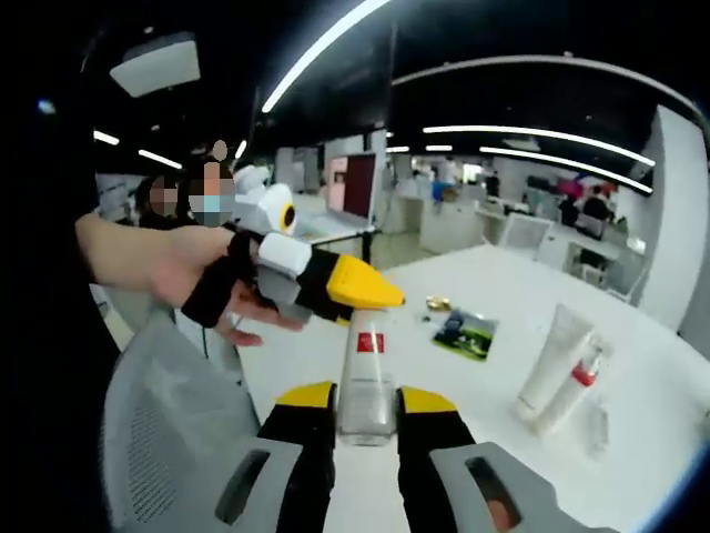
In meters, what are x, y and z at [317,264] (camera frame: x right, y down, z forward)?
(-0.033, -0.009, 0.147)

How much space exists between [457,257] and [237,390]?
2.871 ft

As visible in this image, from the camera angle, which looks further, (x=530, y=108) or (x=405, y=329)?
(x=530, y=108)

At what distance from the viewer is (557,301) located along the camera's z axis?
571mm

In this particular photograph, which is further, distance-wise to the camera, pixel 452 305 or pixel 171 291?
pixel 452 305

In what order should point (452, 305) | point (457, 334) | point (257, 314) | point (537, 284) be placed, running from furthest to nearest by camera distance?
point (537, 284) > point (452, 305) > point (457, 334) > point (257, 314)

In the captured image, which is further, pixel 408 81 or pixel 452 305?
pixel 408 81

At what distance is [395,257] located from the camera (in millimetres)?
3054

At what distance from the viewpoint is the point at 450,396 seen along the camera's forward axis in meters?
0.316

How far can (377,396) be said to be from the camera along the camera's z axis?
0.102 m

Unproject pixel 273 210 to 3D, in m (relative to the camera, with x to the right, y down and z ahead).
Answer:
(-0.083, -0.059, 0.186)

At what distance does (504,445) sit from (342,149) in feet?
16.248

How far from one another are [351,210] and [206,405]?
0.708 metres

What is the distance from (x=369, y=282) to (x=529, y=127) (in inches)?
201.78

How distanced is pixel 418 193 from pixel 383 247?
3.117ft

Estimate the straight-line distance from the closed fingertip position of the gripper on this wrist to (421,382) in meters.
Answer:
0.259

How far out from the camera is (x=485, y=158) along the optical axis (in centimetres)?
416.4

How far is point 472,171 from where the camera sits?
4.364 metres

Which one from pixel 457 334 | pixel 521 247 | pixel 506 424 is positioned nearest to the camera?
pixel 506 424

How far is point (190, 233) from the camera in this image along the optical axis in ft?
0.437

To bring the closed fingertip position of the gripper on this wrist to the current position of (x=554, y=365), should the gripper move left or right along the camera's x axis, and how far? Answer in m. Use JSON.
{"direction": "right", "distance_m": 0.220}

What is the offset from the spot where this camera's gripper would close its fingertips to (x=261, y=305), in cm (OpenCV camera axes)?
(-11.0, -3.0, 7.2)

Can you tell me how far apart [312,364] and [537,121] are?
4925mm

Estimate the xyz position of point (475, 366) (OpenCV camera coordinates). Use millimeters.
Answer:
(191, 159, 372)

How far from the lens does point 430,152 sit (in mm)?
4745

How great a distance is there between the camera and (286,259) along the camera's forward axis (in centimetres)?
14.1

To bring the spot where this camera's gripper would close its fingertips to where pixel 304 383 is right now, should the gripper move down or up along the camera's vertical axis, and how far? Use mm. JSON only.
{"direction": "down", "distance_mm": 113}
